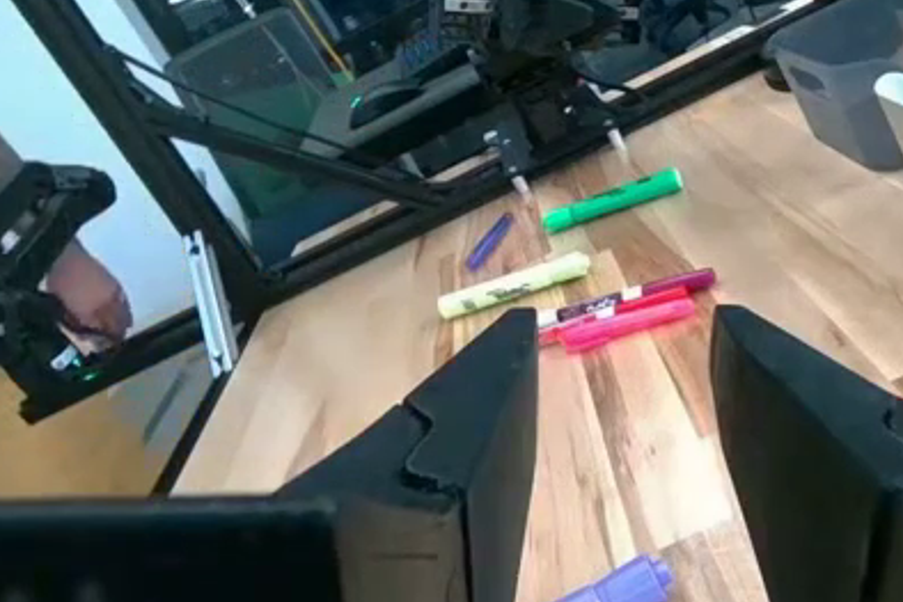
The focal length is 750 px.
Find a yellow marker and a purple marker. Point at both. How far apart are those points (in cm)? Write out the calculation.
Yellow marker: pixel (560, 268), depth ≈ 53.8 cm
Purple marker: pixel (493, 234), depth ≈ 67.1 cm
Difference in the image plane ≈ 6.3 cm
Depth difference = 67.1 - 53.8 = 13.3 cm
Straight-line distance = √(difference in the image plane² + depth difference²) = √(6.3² + 13.3²) = 14.7 cm
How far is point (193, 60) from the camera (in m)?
2.622
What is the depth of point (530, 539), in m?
0.345
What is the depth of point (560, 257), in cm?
54.9
